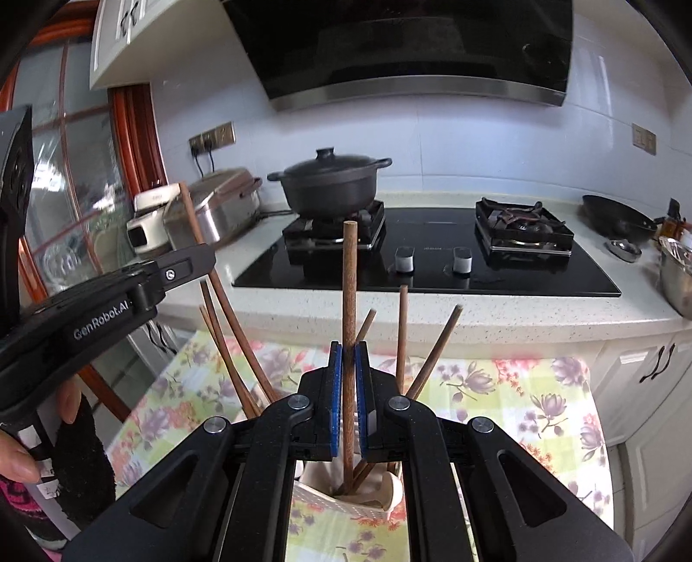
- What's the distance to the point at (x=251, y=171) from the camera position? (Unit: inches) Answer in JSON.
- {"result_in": 36.7}
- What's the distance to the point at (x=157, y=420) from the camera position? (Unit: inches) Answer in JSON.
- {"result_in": 13.7}
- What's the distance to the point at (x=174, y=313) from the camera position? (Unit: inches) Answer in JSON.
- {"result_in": 20.8}
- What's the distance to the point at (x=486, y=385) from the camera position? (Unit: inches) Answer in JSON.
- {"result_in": 13.9}
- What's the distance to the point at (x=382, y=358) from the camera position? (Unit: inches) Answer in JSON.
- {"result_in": 17.1}
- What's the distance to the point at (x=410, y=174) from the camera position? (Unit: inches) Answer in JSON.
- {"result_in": 31.8}
